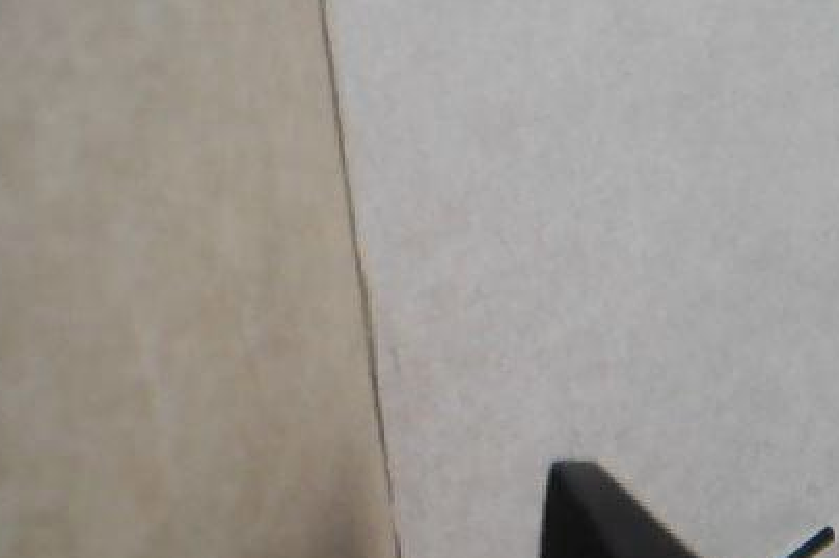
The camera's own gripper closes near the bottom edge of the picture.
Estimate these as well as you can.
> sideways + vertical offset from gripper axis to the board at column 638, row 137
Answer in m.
Right 0.045 meters, up 0.033 meters.
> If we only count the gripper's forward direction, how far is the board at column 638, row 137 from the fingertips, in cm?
6.5 centimeters.
